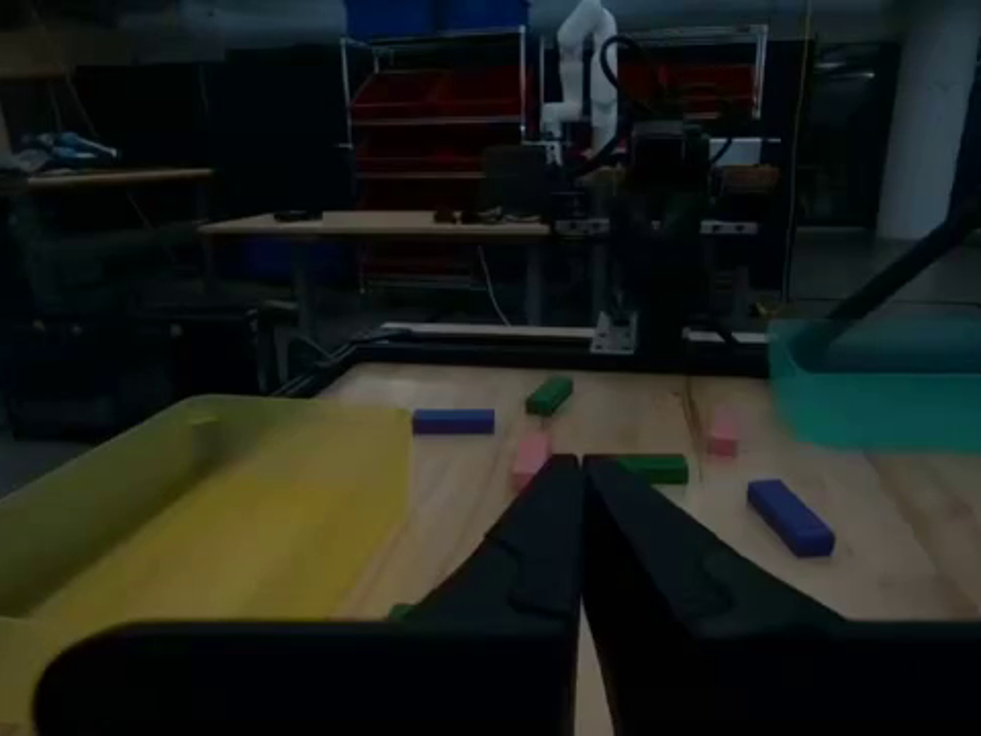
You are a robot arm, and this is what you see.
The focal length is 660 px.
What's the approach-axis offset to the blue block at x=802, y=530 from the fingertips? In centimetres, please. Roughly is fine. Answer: 27cm
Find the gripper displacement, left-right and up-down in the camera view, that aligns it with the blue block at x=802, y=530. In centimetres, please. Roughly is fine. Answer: 17cm to the right / 18cm down
